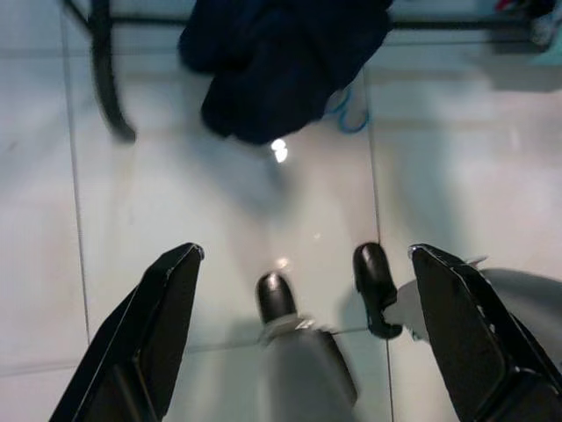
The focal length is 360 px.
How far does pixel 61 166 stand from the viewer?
1.854 ft

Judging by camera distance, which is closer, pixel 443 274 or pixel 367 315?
pixel 443 274

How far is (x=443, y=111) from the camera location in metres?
0.72

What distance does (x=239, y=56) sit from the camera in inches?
18.30

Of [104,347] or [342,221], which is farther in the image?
[342,221]

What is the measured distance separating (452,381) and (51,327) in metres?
0.66

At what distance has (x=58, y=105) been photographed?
55.5cm

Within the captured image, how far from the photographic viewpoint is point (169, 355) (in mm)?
82

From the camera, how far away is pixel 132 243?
0.59 metres

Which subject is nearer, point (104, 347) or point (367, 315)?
point (104, 347)

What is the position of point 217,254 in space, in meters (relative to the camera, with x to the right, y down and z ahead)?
(-0.115, 0.077, 0.615)

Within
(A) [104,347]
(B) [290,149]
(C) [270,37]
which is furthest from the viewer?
(B) [290,149]

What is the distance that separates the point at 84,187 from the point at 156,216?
0.12 meters

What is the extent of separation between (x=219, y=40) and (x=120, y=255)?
374 millimetres

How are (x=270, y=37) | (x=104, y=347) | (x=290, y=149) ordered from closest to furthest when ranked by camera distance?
(x=104, y=347), (x=270, y=37), (x=290, y=149)

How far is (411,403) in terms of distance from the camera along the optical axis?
25.79 inches

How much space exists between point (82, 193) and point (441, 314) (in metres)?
0.61

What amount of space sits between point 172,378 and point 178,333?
0.01 m

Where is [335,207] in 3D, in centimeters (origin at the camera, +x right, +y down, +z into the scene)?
(9.4, -0.3, 64.7)

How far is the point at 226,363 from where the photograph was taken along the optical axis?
2.029 feet

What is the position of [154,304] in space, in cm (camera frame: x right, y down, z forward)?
(-2.9, 2.1, 7.8)

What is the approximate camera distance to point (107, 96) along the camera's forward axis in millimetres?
507

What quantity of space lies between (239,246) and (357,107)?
0.33 meters
